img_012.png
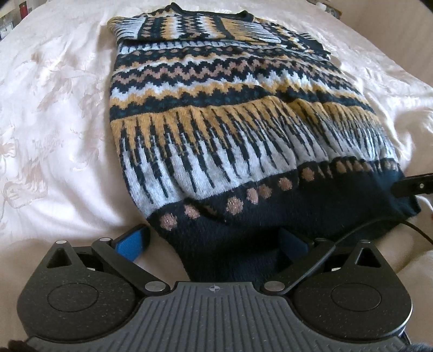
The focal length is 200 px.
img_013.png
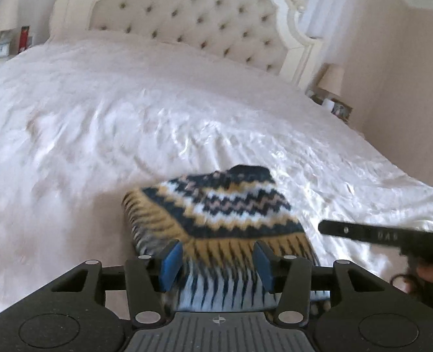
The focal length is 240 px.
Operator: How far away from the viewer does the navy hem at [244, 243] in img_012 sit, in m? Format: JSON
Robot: {"result_m": 0.121}
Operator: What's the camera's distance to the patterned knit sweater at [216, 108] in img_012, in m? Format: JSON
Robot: {"result_m": 0.172}
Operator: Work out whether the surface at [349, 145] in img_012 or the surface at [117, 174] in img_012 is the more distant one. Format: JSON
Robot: {"result": "surface at [349, 145] in img_012"}
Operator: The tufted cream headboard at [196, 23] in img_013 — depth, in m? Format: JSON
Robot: {"result_m": 1.175}
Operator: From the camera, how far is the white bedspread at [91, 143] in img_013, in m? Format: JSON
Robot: {"result_m": 0.366}
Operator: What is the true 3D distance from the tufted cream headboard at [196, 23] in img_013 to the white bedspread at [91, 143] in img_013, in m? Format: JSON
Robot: {"result_m": 1.153}
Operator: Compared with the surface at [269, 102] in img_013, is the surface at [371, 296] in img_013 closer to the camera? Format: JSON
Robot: {"result": true}
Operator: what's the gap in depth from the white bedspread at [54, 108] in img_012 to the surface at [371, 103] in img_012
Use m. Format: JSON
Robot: {"result_m": 0.117}
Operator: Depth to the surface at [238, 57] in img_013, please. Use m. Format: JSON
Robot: {"result_m": 1.341}
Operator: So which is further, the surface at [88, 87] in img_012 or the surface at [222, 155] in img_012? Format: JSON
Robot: {"result": "surface at [88, 87] in img_012"}
